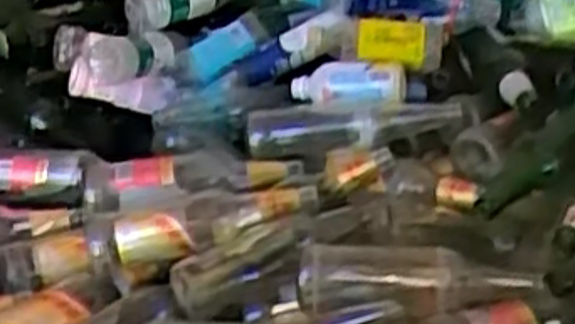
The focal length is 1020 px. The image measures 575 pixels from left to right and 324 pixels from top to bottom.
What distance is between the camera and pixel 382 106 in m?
1.28

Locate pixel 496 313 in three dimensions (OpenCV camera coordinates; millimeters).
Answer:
(210, 152, 1045)

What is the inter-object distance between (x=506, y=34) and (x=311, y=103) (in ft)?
0.97

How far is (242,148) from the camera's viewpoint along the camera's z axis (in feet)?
4.27

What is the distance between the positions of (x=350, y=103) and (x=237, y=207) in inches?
8.45

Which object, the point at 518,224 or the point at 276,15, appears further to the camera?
the point at 276,15

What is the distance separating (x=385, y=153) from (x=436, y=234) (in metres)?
0.11

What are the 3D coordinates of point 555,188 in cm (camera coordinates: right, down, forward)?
(30.7, 3.0, 118.2)

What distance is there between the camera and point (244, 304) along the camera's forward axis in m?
1.11

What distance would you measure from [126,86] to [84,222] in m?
0.28

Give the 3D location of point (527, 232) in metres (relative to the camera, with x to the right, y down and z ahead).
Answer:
(0.273, 0.080, 1.181)

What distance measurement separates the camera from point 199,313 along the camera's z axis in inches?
42.59

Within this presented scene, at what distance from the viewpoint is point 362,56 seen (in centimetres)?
129.6

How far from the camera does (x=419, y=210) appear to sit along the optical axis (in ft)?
3.83

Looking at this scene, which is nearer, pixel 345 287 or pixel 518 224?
pixel 345 287

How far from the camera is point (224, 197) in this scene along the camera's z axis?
1.18 m

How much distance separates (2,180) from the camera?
52.22 inches

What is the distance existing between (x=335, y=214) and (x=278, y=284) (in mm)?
105

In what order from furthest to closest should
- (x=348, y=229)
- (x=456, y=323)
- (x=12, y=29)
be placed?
1. (x=12, y=29)
2. (x=348, y=229)
3. (x=456, y=323)

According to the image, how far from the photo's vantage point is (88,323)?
110.6cm

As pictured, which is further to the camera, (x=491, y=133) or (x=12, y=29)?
(x=12, y=29)

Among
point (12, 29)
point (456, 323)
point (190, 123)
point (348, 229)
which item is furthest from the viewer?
point (12, 29)

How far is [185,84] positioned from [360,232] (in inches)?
16.44
